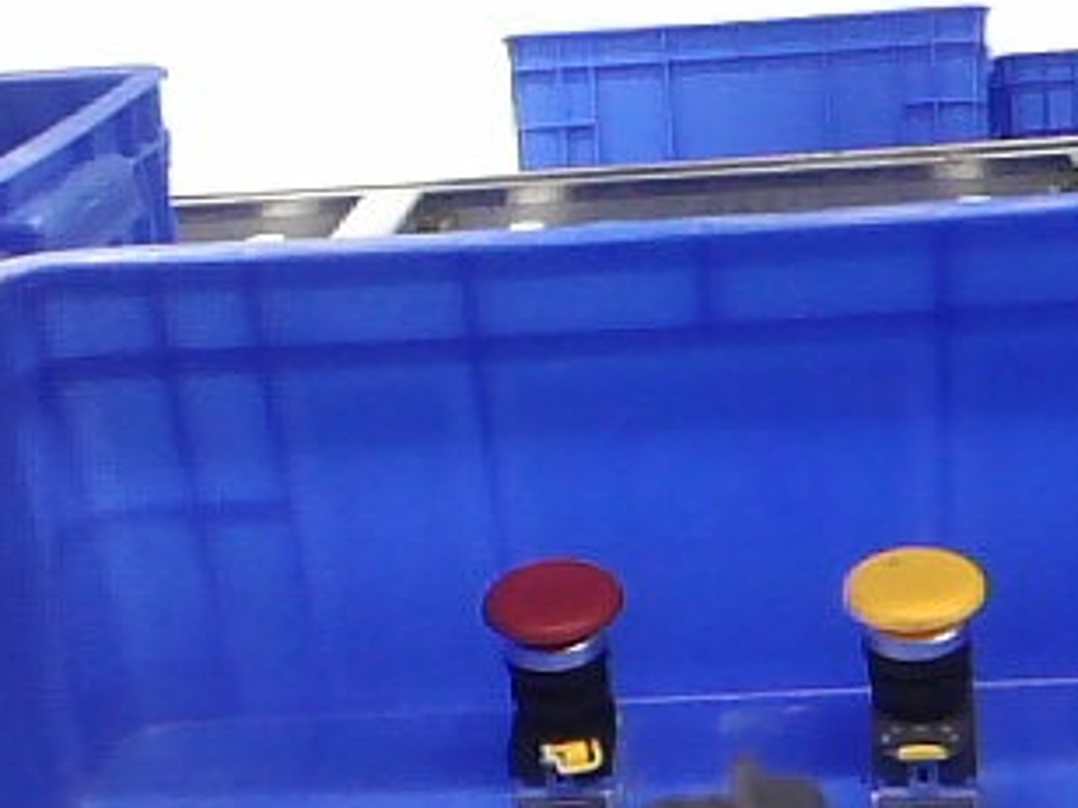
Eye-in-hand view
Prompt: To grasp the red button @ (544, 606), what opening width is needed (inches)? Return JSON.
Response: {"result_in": 1.5}

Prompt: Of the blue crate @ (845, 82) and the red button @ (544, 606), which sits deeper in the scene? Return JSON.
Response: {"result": "blue crate"}

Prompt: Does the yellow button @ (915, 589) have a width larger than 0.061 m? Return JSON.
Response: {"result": false}

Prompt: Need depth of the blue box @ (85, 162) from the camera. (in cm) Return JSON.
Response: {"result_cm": 69.1}

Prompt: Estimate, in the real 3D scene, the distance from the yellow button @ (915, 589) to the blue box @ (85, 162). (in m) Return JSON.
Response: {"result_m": 0.417}

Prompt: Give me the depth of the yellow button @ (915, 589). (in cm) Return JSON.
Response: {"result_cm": 45.3}

